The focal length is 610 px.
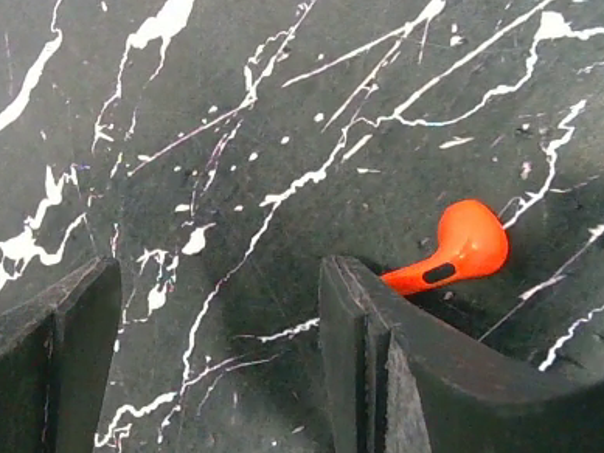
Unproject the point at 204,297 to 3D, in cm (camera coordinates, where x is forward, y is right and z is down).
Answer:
(17.4, -2.8, 2.0)

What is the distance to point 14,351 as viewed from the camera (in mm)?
82

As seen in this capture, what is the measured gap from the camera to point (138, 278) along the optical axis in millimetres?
185

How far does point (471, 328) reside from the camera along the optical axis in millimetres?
143

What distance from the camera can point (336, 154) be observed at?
157 mm

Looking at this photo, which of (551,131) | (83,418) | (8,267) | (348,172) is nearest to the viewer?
(83,418)

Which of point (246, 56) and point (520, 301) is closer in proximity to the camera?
point (520, 301)

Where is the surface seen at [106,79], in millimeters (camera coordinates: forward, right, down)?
(192, -63, -48)

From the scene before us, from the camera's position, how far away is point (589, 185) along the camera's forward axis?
0.13 metres

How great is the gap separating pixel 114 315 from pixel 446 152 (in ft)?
0.28

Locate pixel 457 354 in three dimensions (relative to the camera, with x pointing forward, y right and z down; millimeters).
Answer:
(87, 21, 17)

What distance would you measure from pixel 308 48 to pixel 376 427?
103 mm

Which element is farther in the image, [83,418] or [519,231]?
[519,231]

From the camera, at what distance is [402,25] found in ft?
0.49

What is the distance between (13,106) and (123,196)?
6.4cm

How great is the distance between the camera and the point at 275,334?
6.48 inches

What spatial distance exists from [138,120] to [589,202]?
0.13 m

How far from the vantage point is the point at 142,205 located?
185 millimetres

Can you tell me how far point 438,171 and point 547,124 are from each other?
0.03 metres

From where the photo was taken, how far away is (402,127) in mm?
149

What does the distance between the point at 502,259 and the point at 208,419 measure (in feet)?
0.30

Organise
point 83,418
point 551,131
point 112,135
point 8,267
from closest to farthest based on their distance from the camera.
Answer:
point 83,418 → point 551,131 → point 112,135 → point 8,267

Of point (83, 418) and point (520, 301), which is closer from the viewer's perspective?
point (83, 418)
